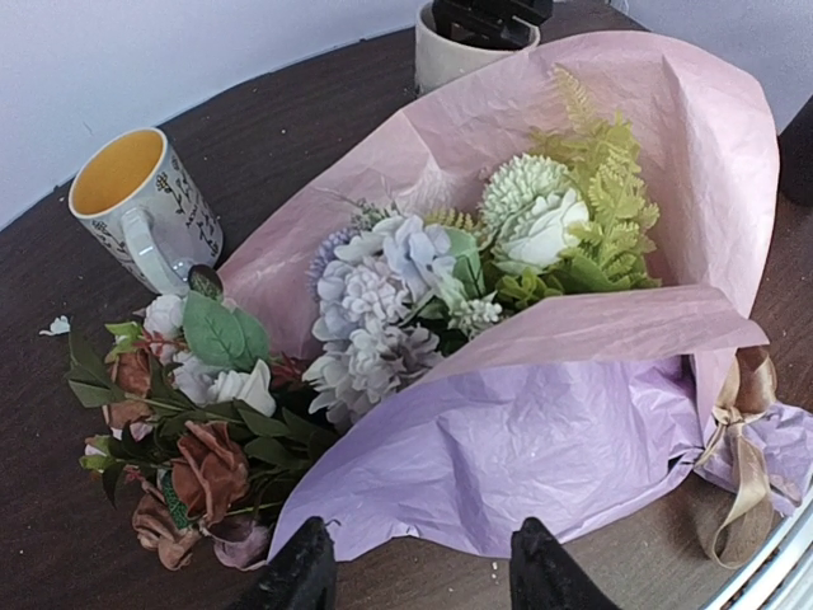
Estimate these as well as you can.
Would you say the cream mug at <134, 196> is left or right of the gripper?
left
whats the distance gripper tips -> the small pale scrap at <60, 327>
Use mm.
roughly 414 millimetres
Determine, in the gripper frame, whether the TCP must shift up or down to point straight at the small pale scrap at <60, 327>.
down
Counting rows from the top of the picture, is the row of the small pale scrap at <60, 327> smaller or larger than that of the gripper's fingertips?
smaller
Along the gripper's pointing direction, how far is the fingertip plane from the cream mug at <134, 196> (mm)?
roughly 175 millimetres
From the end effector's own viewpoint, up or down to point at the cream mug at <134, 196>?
up
